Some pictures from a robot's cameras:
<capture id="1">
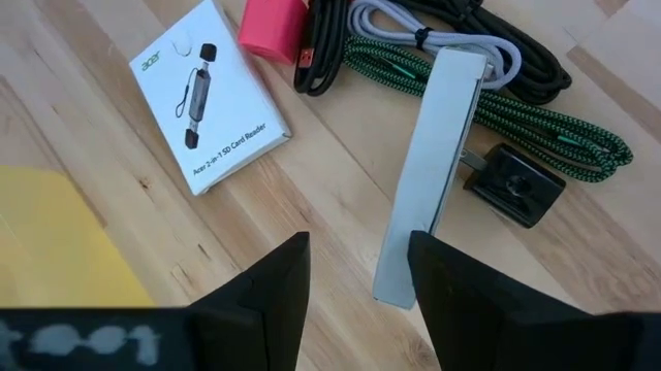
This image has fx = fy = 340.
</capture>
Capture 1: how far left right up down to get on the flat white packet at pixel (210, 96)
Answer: left by 0.099 meters, up by 0.036 meters
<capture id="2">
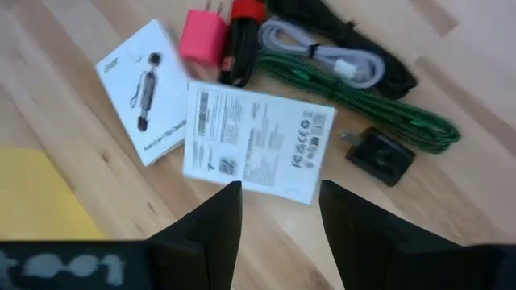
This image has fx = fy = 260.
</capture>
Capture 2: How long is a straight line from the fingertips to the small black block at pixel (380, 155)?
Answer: 0.115 meters
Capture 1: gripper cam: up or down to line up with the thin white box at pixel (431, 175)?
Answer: up
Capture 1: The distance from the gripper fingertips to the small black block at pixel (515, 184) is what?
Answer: 0.111 meters
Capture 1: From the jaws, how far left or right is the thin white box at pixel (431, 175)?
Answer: right by 0.024 meters
